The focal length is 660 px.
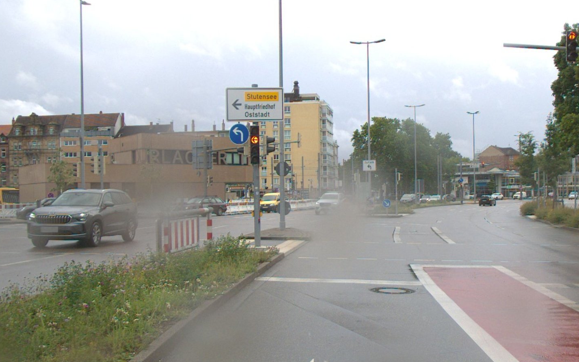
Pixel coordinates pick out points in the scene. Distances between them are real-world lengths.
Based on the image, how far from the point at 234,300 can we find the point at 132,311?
255 centimetres

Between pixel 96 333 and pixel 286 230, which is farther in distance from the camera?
pixel 286 230

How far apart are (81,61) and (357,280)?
3132cm

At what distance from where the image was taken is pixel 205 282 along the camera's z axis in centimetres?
975

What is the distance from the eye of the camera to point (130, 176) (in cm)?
6532

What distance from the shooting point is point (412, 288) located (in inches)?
432

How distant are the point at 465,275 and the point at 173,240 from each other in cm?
571

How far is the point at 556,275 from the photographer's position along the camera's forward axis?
41.0 feet

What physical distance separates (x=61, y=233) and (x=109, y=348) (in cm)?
1420

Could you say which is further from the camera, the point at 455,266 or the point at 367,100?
the point at 367,100

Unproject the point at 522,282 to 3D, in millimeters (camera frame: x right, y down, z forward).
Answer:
(4236, 1763, 11654)

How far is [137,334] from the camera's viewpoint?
631 centimetres

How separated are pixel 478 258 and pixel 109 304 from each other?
1109cm

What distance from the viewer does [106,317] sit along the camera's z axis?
6883 mm

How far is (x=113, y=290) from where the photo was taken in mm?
8802

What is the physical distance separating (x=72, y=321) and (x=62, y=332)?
0.24 metres

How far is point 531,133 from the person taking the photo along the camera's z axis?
56.4m

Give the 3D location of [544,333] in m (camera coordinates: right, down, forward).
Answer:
(2.85, 1.63, 7.14)

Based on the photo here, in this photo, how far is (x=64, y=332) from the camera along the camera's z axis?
20.8 feet

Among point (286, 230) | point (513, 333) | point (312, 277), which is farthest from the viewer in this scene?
point (286, 230)

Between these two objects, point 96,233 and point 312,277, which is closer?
point 312,277

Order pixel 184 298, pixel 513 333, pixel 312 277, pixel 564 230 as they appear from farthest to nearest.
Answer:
pixel 564 230 > pixel 312 277 > pixel 184 298 > pixel 513 333

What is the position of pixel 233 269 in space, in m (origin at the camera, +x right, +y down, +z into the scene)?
(-0.90, 1.37, 10.66)
